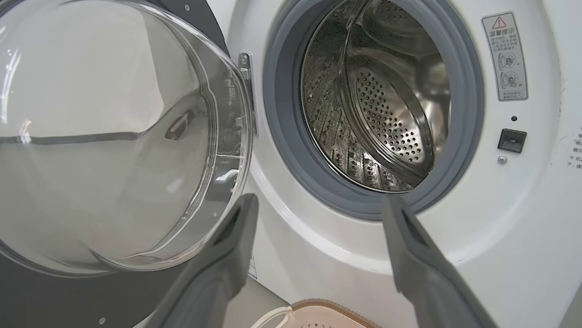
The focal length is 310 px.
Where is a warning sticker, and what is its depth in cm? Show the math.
Position in the image: (498, 24)
Edges: (497, 14), (515, 99)
Apparent span = sqrt((515 - 497)^2 + (99 - 14)^2) = 87 px
Real span ≈ 8.4 cm
Distance = focal length * real span / apparent span = 310 * 8.4 / 87 = 29.9 cm
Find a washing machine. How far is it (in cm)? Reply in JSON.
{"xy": [430, 62], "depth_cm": 65.6}
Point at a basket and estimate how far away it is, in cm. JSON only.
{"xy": [317, 322], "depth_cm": 52.8}
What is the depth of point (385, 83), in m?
0.736
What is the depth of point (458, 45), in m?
0.318
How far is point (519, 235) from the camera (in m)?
0.320
